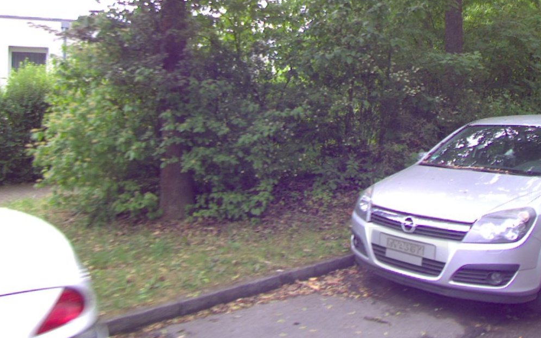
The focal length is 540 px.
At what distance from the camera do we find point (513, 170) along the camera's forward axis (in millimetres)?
4532

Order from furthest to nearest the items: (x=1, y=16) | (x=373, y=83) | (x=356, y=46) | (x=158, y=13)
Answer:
(x=1, y=16)
(x=373, y=83)
(x=356, y=46)
(x=158, y=13)

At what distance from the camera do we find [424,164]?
5214 millimetres

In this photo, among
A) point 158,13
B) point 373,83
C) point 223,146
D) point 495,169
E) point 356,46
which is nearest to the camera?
point 495,169

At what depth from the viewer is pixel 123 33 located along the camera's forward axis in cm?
655

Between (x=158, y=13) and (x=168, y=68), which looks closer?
(x=158, y=13)

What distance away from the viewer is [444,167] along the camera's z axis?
16.5ft

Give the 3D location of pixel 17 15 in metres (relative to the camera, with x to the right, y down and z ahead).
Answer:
(-7.88, -4.57, 16.17)

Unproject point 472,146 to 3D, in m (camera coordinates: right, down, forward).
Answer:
(1.96, -0.21, 5.27)

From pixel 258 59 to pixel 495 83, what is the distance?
17.9 feet

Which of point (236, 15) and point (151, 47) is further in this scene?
point (236, 15)

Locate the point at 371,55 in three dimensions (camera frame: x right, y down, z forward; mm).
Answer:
(1347, -1458, 7106)

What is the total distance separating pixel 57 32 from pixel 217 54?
2068 mm

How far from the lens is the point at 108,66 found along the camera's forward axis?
554cm

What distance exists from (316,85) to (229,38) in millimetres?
1449

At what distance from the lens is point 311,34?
8.06 m

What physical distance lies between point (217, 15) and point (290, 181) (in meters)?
2.44

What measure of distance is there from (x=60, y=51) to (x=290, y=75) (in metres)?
3.15

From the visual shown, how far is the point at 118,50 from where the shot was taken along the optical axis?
596 centimetres

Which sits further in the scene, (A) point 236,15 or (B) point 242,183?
(A) point 236,15

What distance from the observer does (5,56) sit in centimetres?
1624

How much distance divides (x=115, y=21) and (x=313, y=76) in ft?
9.16

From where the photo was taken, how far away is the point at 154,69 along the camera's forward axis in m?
5.56
